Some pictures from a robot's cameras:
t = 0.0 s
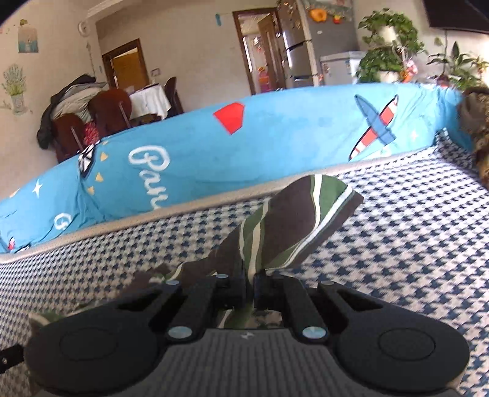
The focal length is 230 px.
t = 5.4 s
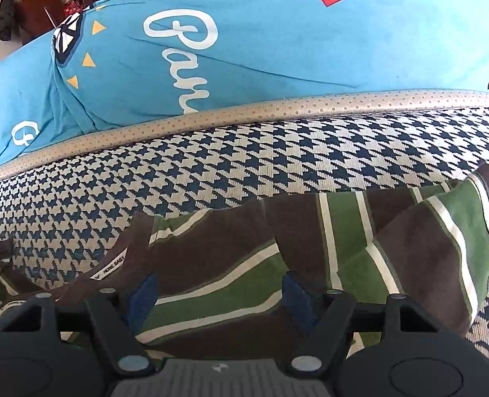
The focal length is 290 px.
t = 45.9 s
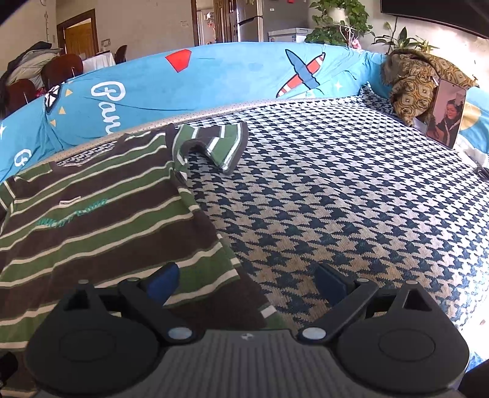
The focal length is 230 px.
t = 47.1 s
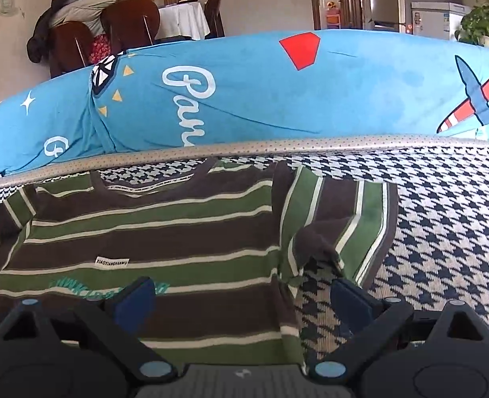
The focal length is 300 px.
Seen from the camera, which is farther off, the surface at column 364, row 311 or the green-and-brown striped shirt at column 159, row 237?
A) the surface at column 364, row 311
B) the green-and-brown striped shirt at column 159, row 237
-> B
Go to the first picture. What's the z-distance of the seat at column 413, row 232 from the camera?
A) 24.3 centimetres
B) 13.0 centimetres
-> A
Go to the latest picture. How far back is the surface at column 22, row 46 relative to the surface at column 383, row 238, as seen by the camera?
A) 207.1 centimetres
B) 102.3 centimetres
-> B
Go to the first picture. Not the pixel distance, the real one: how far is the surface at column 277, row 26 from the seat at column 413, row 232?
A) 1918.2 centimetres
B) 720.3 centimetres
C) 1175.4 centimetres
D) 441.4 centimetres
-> D
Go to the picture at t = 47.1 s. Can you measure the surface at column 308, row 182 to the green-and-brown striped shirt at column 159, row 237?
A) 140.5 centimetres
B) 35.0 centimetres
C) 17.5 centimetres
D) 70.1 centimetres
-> C
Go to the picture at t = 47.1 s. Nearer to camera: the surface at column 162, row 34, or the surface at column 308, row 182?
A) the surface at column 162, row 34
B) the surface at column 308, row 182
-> B
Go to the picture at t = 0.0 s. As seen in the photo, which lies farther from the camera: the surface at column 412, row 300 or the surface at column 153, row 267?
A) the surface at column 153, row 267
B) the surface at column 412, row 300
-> A
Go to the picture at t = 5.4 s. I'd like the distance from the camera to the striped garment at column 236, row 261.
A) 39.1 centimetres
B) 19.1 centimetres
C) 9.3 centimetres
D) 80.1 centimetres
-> B
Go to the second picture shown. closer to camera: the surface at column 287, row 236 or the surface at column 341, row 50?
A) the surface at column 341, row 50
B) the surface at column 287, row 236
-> B
